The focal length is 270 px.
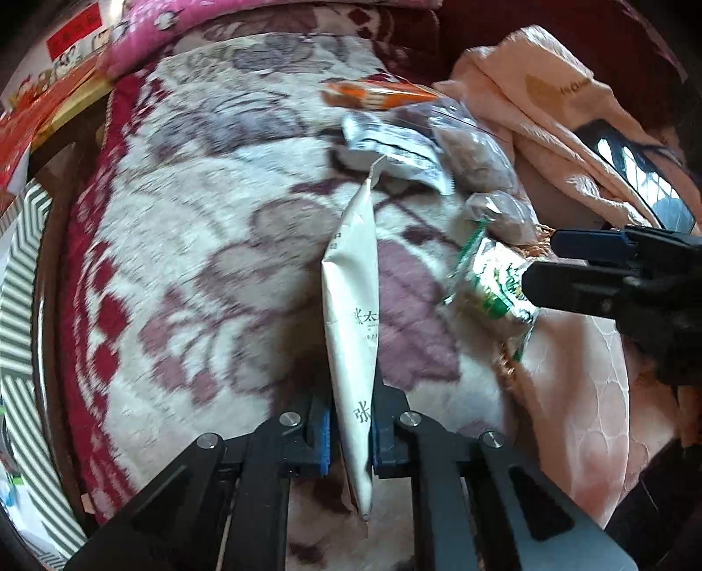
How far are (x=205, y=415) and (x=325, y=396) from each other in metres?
0.07

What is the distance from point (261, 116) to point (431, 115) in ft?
0.43

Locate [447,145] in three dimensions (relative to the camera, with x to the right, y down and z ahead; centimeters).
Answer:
(6.9, -10.7, 16.1)

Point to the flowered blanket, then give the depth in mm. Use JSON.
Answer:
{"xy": [197, 229], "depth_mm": 140}

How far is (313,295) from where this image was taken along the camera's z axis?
136 millimetres

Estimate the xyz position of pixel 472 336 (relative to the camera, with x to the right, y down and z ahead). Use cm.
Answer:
(7.2, 2.4, 14.6)

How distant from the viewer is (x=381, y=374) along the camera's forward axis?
10.4 cm

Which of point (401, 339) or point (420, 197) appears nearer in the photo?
point (401, 339)

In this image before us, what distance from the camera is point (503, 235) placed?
0.524ft

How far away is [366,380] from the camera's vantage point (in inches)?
3.57

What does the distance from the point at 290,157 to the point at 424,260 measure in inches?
4.49

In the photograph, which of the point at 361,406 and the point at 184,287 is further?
the point at 184,287

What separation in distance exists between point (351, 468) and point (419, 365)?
0.07 meters

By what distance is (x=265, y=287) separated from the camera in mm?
134

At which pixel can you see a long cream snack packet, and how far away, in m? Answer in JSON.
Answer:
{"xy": [353, 281], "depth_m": 0.104}

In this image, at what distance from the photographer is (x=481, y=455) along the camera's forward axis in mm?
61

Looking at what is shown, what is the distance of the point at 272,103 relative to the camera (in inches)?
7.46

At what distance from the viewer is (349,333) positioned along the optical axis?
0.10 metres
